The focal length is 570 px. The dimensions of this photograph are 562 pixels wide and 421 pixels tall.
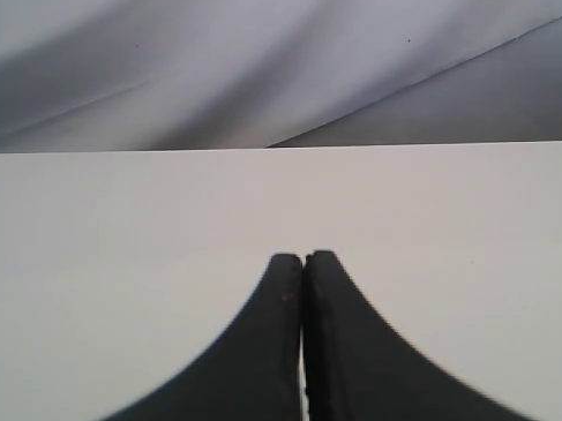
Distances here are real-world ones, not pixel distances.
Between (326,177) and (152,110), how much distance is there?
0.45 metres

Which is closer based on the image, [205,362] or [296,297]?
[205,362]

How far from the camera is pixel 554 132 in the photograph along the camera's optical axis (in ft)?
3.24

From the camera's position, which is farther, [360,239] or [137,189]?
[137,189]

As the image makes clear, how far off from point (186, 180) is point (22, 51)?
0.47 metres

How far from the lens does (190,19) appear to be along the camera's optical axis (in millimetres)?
891

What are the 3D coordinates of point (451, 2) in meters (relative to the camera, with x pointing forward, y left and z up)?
(0.875, -0.271, 0.329)

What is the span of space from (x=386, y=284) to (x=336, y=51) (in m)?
0.55

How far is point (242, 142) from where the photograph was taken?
0.99 metres

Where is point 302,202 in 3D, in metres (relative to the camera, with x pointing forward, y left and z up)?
(0.585, -0.023, 0.008)

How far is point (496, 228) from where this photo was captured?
52.3 cm

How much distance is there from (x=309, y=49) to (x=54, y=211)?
49.5cm

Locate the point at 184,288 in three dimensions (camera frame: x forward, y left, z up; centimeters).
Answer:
(47.2, 7.9, -6.3)

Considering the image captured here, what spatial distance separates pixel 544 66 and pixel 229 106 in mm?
531

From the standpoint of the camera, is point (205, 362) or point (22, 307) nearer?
point (205, 362)

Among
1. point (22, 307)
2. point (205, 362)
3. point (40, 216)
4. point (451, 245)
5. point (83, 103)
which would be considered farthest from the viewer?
point (83, 103)

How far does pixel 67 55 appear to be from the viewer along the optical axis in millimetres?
921

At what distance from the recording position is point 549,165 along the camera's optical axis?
2.059ft

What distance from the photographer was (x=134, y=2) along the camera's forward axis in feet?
2.90

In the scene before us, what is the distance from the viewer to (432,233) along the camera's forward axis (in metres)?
0.52

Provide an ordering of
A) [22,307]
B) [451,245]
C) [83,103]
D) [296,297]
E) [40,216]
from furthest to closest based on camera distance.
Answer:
[83,103]
[40,216]
[451,245]
[22,307]
[296,297]

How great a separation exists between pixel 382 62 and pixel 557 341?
0.62 metres

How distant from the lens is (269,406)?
64 millimetres
